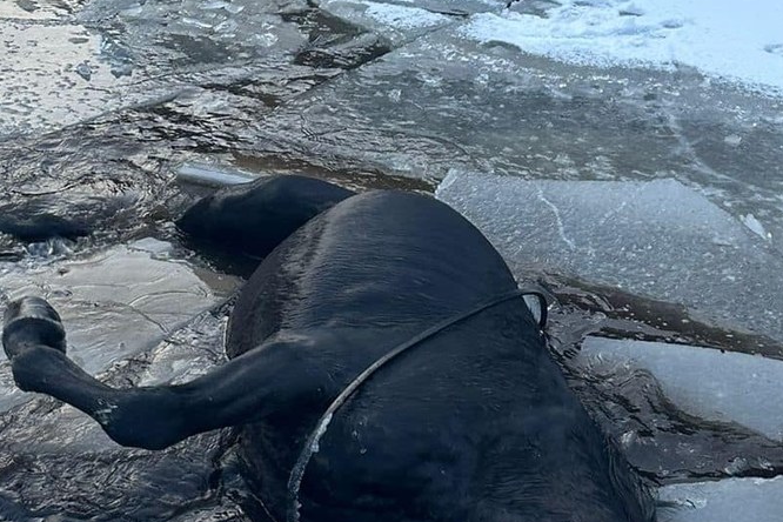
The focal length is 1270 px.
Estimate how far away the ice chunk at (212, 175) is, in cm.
499.2
